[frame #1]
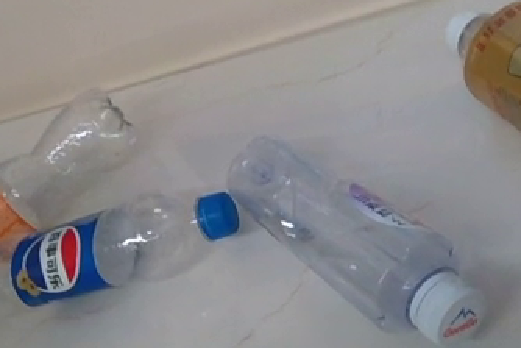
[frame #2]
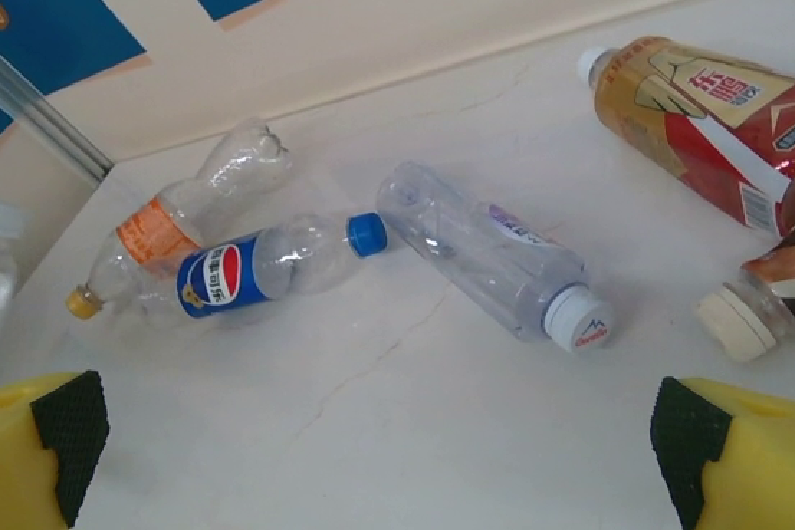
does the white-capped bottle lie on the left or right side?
right
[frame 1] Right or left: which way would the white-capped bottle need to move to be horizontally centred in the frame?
left
